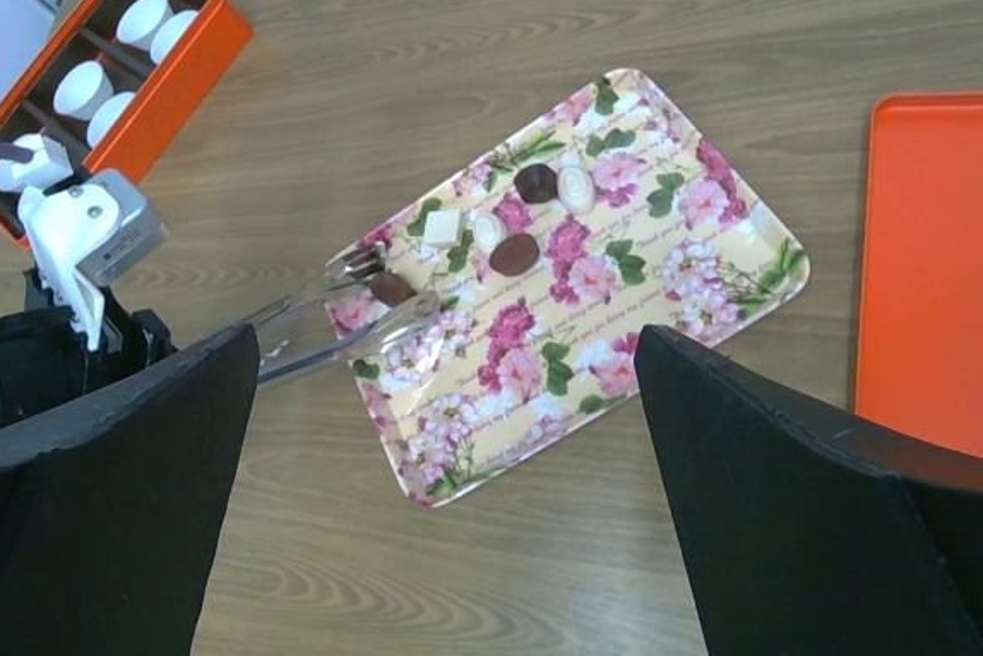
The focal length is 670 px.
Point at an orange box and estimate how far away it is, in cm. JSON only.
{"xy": [180, 79], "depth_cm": 66.6}
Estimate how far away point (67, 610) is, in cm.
8.1
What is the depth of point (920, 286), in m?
0.382
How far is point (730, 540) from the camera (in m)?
0.104
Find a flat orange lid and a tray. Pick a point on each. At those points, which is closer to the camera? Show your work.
Flat orange lid: pixel (923, 280), depth ≈ 38.2 cm
Tray: pixel (658, 280), depth ≈ 44.1 cm
Depths: 38.2 < 44.1
Closer: flat orange lid
